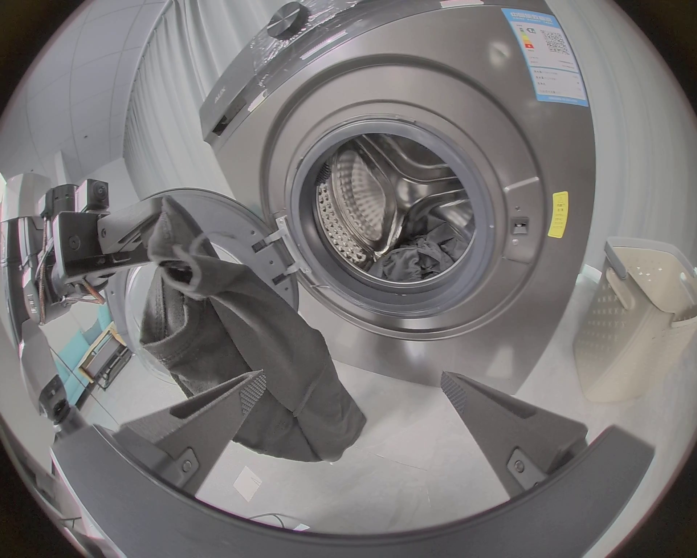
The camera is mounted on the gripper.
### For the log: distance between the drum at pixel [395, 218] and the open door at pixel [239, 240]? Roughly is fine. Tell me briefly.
Approximately 423 mm.

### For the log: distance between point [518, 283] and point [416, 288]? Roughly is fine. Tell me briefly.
Approximately 198 mm.

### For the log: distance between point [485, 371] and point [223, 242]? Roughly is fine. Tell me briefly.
Approximately 600 mm.

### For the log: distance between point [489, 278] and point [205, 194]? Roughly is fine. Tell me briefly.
Approximately 486 mm.

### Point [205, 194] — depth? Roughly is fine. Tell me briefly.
Around 271 mm.

